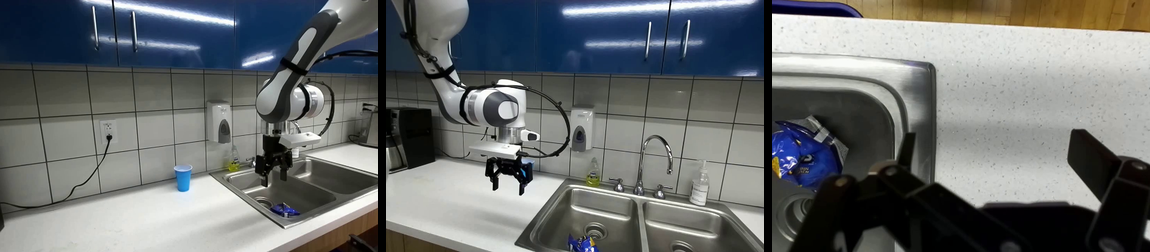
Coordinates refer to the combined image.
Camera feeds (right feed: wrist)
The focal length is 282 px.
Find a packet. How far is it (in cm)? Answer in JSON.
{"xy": [801, 155], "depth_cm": 41.0}
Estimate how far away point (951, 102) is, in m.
0.327
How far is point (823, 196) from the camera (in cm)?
9.9
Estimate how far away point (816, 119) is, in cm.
44.7
